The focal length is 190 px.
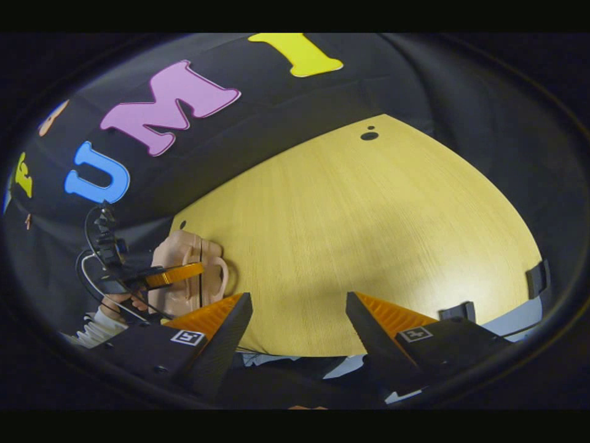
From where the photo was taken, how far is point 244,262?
1.500 feet

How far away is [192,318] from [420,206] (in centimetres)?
40.5

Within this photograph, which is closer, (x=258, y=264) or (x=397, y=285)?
(x=397, y=285)

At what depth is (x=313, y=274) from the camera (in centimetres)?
35.3

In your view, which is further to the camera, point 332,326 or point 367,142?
point 367,142

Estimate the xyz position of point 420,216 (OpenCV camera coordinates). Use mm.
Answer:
(247, -17, 301)

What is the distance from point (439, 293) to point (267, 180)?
568 mm

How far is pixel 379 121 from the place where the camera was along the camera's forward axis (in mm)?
485

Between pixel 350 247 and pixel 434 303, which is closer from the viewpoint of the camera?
pixel 434 303

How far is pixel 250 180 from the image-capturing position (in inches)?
24.81

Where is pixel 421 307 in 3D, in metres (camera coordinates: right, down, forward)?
(0.218, 0.159, 0.221)

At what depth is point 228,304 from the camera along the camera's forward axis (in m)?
0.119

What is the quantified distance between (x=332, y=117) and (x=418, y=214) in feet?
1.498

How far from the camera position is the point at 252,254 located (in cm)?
45.7

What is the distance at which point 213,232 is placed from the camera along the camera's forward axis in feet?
1.921

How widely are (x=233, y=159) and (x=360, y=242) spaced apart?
53.2cm

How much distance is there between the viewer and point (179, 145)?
0.470m

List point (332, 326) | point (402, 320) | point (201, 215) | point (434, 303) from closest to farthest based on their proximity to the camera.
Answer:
point (402, 320) < point (434, 303) < point (332, 326) < point (201, 215)

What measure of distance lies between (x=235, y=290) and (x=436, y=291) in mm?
453

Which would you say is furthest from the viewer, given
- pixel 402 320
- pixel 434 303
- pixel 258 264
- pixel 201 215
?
pixel 201 215

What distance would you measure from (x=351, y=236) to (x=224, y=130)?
20.00 inches

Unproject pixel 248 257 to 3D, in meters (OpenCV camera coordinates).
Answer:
(-0.119, 0.103, 0.460)

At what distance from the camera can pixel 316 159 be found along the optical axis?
1.684ft
